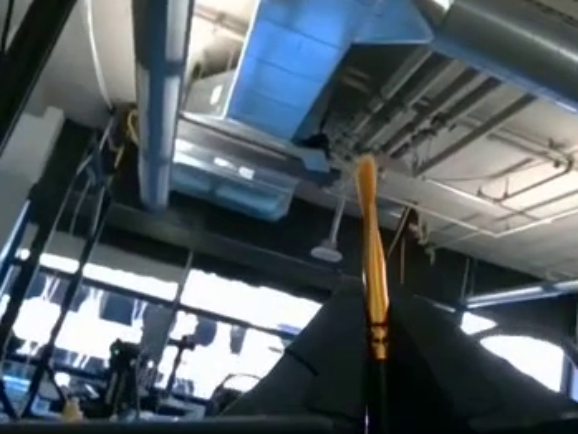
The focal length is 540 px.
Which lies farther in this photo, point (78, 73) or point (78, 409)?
point (78, 73)

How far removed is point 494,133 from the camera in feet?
10.020

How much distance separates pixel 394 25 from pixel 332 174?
1737 millimetres

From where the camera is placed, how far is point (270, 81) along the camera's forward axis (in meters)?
2.607

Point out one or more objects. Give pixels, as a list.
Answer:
- thin paintbrush (375, 257)

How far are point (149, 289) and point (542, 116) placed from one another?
2.908 m

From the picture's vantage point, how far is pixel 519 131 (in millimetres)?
2986

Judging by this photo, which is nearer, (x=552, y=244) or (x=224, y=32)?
(x=224, y=32)

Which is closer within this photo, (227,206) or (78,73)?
(78,73)

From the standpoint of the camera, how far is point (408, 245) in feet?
14.879

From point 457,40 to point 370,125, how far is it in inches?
51.80

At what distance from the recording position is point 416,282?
14.689ft

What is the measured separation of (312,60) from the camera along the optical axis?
2.372 m

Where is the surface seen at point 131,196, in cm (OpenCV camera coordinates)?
(-119.3, -15.8, 423.2)

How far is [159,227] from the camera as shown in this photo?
4.241 meters

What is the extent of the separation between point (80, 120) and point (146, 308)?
1511 millimetres

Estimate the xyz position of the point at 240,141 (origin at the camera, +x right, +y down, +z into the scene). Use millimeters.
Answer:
(-315, -506, 3671)

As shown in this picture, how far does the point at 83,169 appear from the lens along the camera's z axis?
12.218 feet
